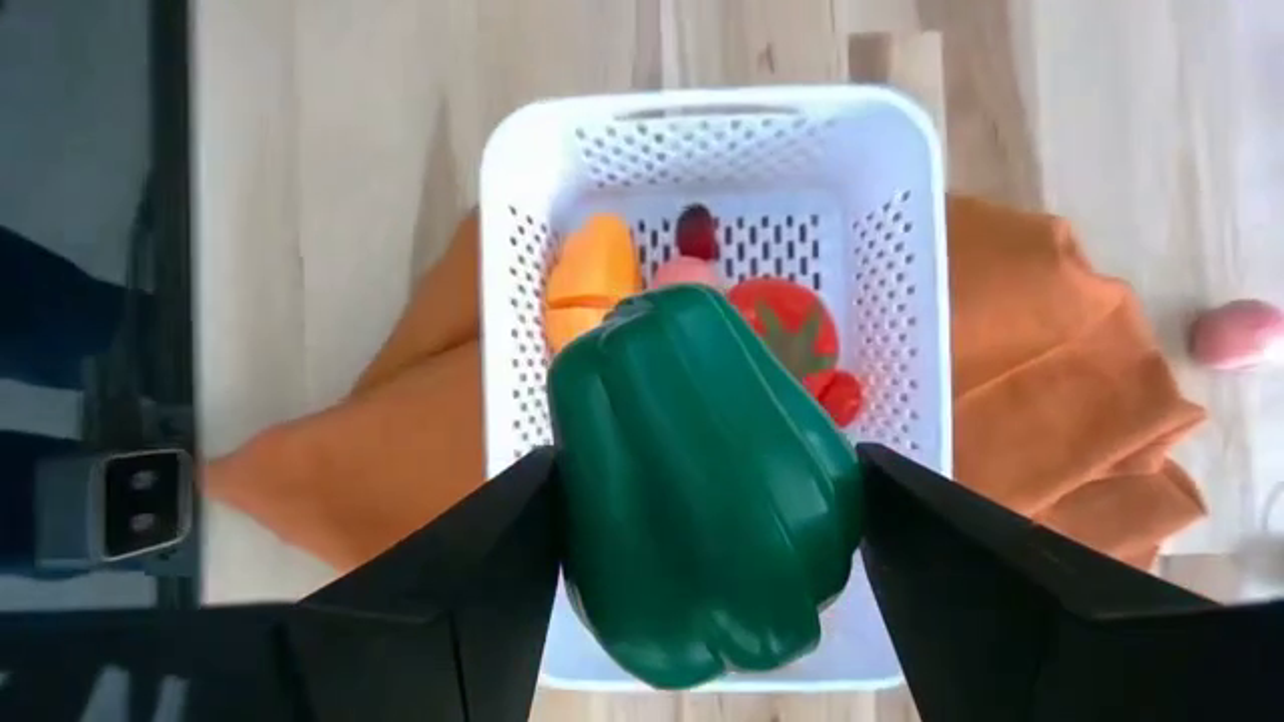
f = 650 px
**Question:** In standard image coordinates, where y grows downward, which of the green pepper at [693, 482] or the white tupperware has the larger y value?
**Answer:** The green pepper.

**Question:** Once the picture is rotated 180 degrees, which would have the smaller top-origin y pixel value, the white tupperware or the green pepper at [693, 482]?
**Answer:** The green pepper.

